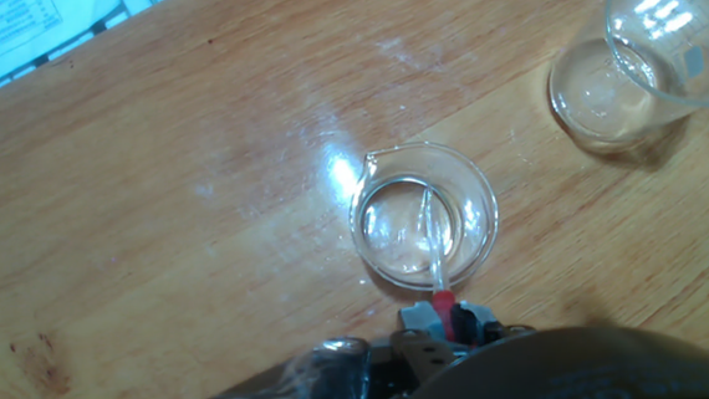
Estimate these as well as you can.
3D distance between the tumbler seen at (424, 216) and the flask seen at (674, 31): 18.4 cm
the flask seen at (674, 31) z-depth: 33.8 cm
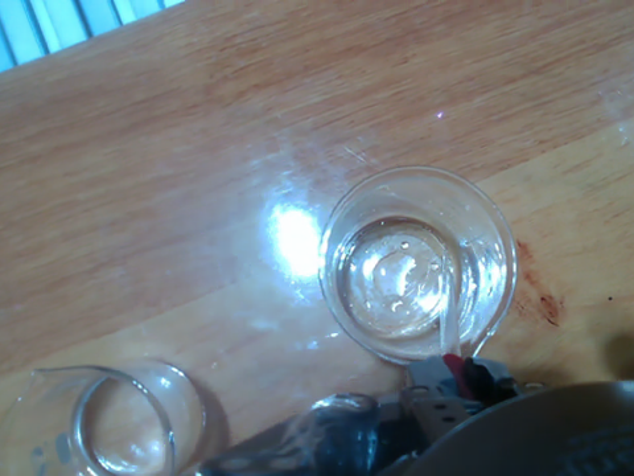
3D distance between the dish seen at (419, 265) and the colourless liquid seen at (398, 280): 1.5 cm
the spot at (91, 319) z-depth: 34.2 cm
